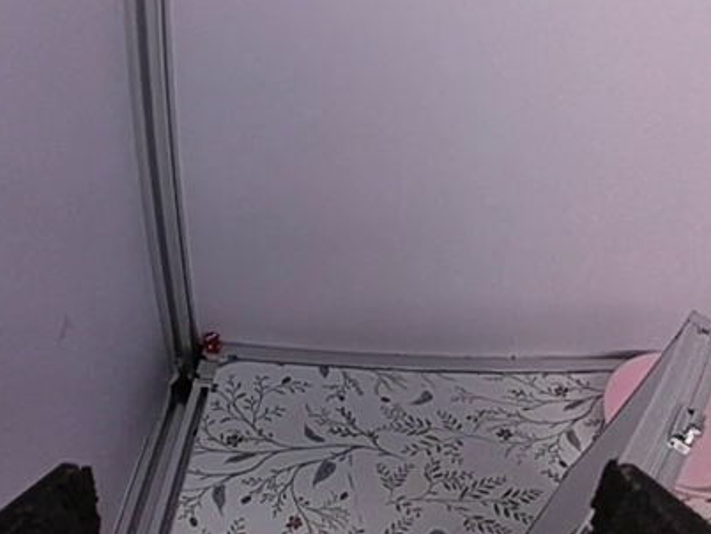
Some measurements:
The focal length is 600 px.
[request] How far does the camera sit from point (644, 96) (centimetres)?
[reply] Around 50.1 cm
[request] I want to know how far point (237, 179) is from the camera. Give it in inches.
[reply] Around 22.0 in
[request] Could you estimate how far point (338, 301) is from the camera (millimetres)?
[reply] Around 637 mm
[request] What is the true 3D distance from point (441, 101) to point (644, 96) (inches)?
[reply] Around 7.7 in
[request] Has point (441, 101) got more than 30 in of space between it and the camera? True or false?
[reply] False
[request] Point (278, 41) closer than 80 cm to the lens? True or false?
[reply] True
